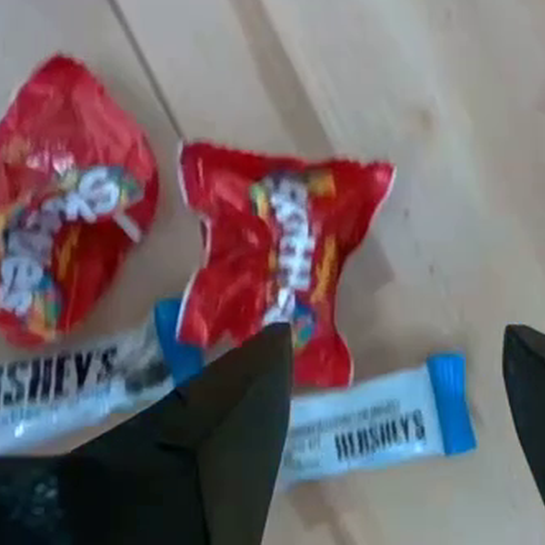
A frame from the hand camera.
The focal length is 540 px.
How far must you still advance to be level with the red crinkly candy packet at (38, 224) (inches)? 2.0
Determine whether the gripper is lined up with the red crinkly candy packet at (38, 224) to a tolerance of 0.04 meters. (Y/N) N.
